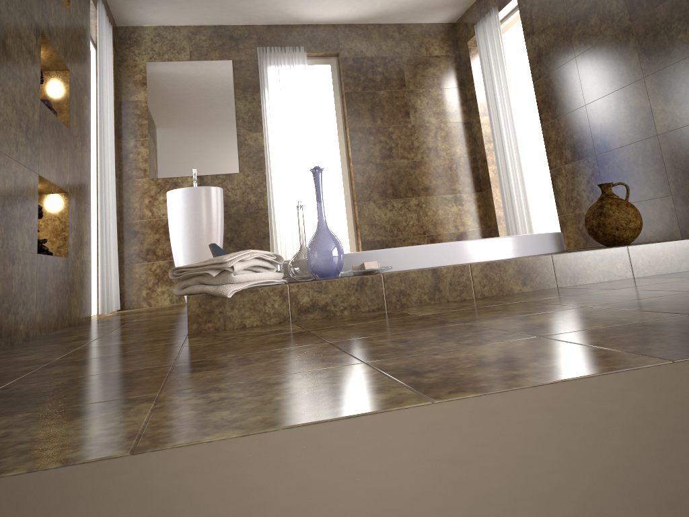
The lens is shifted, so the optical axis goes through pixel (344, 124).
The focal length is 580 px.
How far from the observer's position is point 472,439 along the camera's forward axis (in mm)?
534

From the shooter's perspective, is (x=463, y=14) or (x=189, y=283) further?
(x=463, y=14)

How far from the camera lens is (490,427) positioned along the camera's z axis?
563 millimetres

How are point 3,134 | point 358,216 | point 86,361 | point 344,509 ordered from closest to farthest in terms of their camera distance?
1. point 344,509
2. point 86,361
3. point 3,134
4. point 358,216

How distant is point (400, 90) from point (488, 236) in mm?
1646

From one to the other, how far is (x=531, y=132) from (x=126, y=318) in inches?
153

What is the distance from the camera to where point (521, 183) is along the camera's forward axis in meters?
4.83

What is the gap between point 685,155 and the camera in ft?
10.6

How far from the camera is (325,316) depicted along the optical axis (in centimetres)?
197

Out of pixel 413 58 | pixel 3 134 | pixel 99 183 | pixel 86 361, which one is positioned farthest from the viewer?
pixel 413 58

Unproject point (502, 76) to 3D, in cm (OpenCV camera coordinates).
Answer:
(139, -42, 509)

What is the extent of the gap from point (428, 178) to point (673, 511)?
5280 mm

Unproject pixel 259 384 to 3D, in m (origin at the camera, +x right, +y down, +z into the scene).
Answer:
(-0.13, 0.40, 0.91)

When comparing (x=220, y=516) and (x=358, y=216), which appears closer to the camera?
(x=220, y=516)

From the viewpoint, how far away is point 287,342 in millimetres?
1400

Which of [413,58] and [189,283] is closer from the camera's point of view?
[189,283]

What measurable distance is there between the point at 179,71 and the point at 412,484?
519 cm

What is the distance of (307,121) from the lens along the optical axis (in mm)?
5462

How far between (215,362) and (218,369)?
10cm

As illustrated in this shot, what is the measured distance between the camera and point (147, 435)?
0.67m

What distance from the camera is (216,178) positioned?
517cm

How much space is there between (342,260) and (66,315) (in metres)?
1.80

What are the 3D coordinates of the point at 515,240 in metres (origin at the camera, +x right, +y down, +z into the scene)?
(0.70, 0.47, 2.37)
